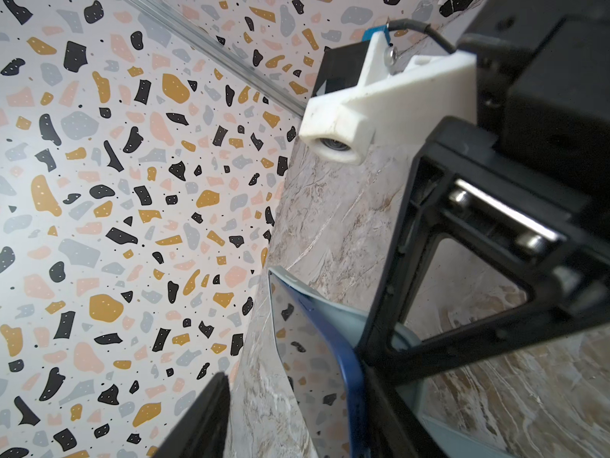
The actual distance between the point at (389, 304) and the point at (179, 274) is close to 634mm.
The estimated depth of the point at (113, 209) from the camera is 554mm.
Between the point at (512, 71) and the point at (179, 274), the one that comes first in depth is the point at (512, 71).
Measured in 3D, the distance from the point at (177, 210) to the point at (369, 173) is 459mm.
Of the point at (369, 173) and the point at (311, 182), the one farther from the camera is the point at (311, 182).
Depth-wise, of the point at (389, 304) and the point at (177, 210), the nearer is the point at (389, 304).
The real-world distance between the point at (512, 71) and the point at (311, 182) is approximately 566mm.
